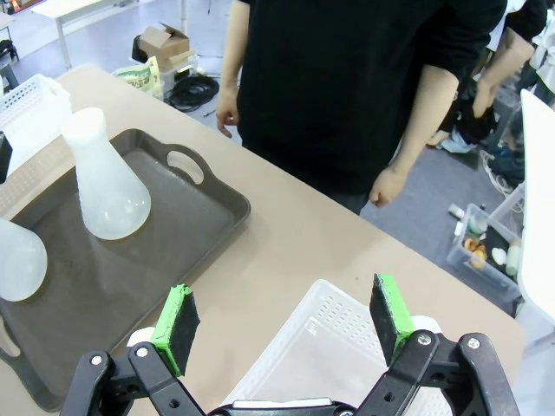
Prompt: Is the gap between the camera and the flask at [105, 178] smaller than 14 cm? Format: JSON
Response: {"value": false}

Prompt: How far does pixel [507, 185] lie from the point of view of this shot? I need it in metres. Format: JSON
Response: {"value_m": 1.841}

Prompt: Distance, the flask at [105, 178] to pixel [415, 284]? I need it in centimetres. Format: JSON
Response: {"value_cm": 42.8}

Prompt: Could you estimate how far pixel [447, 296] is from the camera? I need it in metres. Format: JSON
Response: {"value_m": 0.401}

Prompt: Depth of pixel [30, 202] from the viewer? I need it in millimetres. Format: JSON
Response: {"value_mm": 383}

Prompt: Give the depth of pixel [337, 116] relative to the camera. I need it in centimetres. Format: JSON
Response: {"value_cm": 49.1}

